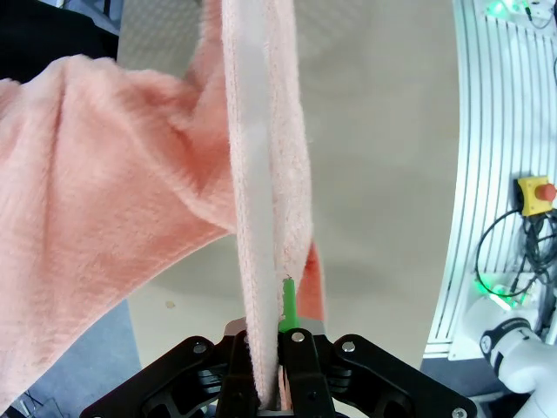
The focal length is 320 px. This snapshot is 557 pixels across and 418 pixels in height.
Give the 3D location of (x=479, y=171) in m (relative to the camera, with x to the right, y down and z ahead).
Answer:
(0.436, -0.093, 0.579)

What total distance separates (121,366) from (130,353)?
18.5cm

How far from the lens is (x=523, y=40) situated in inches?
19.34

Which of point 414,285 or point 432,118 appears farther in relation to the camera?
point 414,285

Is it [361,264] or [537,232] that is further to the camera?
[537,232]

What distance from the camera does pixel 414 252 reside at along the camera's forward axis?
1.612 ft

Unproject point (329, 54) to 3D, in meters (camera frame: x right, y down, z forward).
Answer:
(0.081, -0.250, 0.446)

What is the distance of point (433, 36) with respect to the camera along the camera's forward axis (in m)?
0.41

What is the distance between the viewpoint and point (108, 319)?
170.7 centimetres

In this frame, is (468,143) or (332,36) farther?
(468,143)

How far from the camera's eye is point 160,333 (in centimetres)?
59.4

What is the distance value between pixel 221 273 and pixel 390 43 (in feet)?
1.57

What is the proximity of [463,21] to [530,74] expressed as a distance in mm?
206

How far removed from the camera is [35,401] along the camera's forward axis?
80.17 inches

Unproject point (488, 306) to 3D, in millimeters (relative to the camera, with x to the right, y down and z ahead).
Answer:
(475, 208, 578)

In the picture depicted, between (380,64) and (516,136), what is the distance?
39.5cm

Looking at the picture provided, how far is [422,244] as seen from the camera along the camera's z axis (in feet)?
1.60

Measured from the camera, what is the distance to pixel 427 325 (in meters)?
0.51

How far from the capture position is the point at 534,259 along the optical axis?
56.3 cm

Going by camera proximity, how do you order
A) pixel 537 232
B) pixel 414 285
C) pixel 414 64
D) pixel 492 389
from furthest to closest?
1. pixel 492 389
2. pixel 537 232
3. pixel 414 285
4. pixel 414 64

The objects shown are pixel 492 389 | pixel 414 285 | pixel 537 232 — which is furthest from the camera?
pixel 492 389

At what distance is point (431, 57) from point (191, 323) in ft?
2.11

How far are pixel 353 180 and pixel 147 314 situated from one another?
47.6cm
